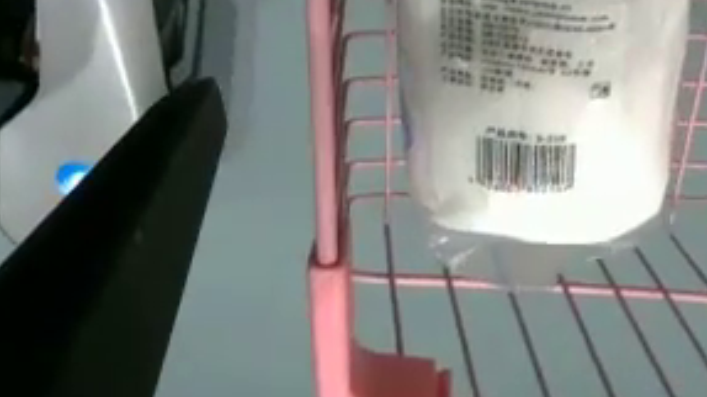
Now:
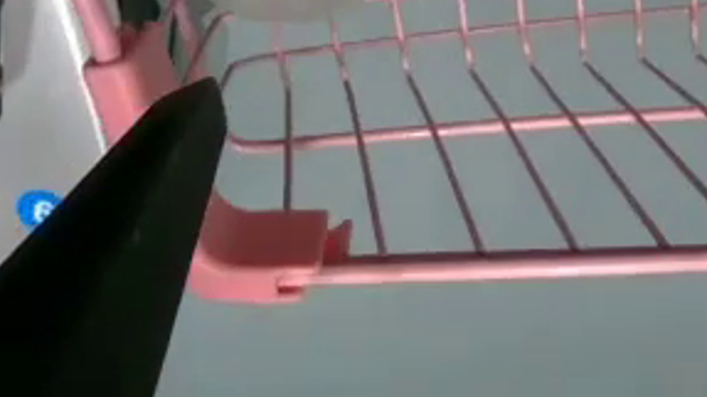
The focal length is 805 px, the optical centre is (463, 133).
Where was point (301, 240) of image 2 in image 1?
[417, 387]
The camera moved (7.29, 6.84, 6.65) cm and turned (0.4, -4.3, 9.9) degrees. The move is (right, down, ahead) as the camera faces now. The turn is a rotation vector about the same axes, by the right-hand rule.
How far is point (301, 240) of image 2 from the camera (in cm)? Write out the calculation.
Match in image 1: (417, 387)
Lens distortion: small
With the camera's turn undone = (417, 387) rotated by (-0.4, 4.3, -9.9) degrees = (522, 392)
Shift in x = 522 - 301 = 221 px
Pixels from centre = 522 - 463 = 59 px
Depth = (focal length · move right - pixels from centre · move ahead) / shift = (805 · 7.29 - 59 · 6.65) / 221 = (5868.45 - 392.35) / 221 = 5476.1 / 221 = 24.8 cm
